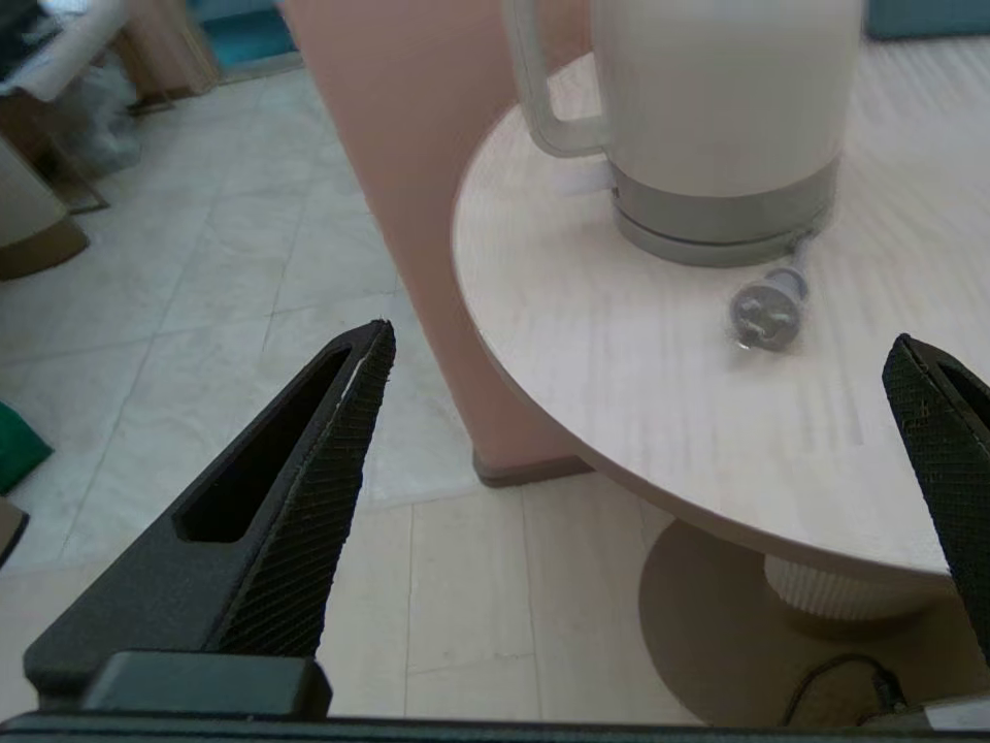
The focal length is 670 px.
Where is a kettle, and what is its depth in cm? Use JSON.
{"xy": [721, 114], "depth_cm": 32.5}
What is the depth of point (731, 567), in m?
1.069
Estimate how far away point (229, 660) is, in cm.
6.3
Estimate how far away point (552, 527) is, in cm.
117.7
